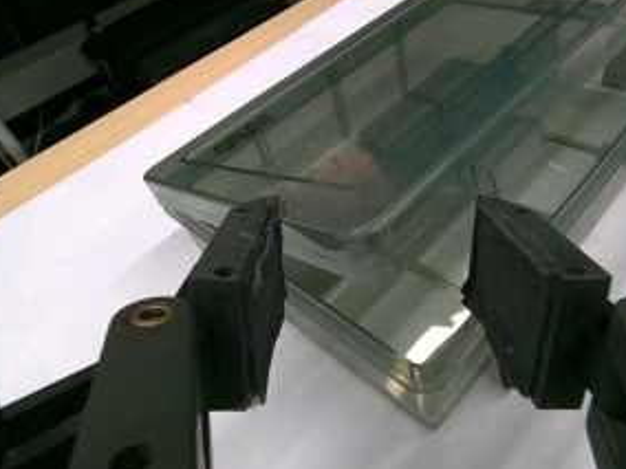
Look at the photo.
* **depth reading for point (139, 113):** 38.7 centimeters
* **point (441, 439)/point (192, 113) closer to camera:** point (441, 439)
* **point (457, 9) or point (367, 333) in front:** point (367, 333)
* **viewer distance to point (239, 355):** 8.1 centimeters
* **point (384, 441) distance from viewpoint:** 14.2 centimeters
